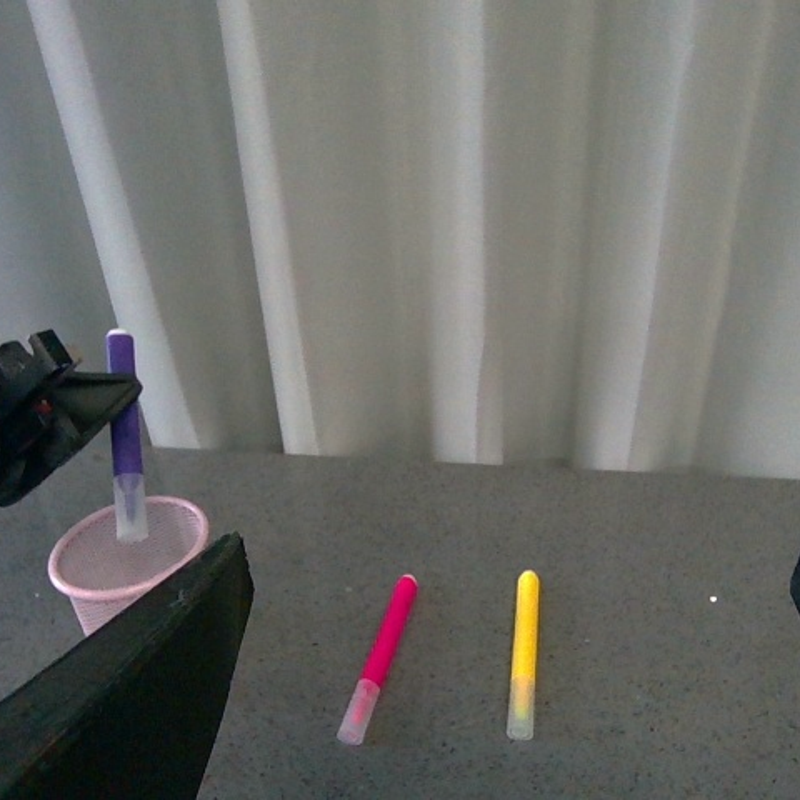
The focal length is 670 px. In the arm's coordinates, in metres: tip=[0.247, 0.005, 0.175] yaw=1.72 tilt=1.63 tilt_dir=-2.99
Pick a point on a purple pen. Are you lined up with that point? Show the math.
Purple pen: pixel (129, 484)
Where the gripper would land, going straight down: below the image
Error right in the image ≈ -0.203 m
Error up in the image ≈ 0.243 m
Image right, in the arm's axes = (cos(yaw), sin(yaw)) = (cos(1.72), sin(1.72)) = (-0.149, 0.989)
Image up, in the arm's axes = (-sin(yaw), cos(yaw)) = (-0.989, -0.149)
Move = error right × image right + error up × image up = -0.203 × (-0.149, 0.989) + 0.243 × (-0.989, -0.149) = (-0.210, -0.237) m
Target = tip + move = (0.247, 0.005) + (-0.210, -0.237) = (0.037, -0.232) m
Length of the move = √((-0.210)² + (-0.237)²) = 0.317 m
Lined up (within 0.02 m)? 0.317 ≥ 0.02, so no
